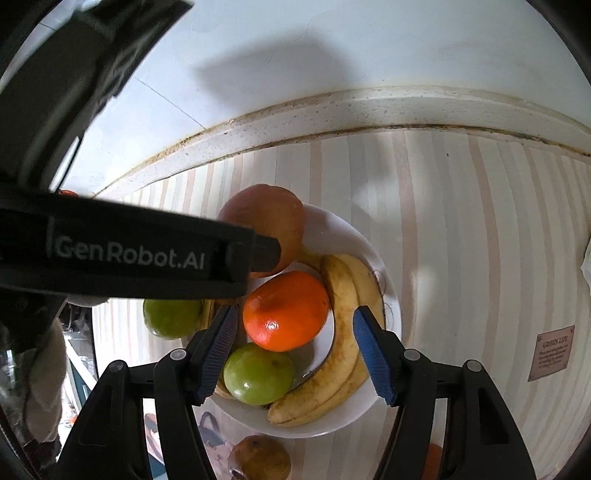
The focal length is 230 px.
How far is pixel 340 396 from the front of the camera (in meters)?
0.137

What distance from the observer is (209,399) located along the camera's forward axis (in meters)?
0.221

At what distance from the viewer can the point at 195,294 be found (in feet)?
0.164

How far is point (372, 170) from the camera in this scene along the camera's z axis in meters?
0.192

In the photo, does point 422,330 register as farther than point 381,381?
Yes

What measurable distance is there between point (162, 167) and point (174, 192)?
0.043m

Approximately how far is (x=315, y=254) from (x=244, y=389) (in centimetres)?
11.8

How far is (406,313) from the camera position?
164 mm

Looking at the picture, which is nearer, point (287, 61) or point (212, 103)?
point (287, 61)

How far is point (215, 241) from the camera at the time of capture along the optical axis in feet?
0.176

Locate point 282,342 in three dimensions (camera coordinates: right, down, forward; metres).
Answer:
(-0.007, 0.059, 0.138)

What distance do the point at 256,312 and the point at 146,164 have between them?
290 millimetres

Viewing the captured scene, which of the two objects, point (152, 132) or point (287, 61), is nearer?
point (287, 61)

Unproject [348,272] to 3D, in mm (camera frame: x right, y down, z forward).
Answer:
(36, 14, 147)

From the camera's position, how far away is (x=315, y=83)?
0.530 ft

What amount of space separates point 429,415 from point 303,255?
14.6 centimetres

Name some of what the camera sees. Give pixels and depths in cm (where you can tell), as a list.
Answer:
- orange (286, 309): 13.5 cm
- green apple (259, 373): 14.5 cm
- bananas (344, 354): 14.0 cm
- white plate (373, 255): 15.2 cm
- brownish fruit (259, 458)

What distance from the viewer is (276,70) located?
146 millimetres
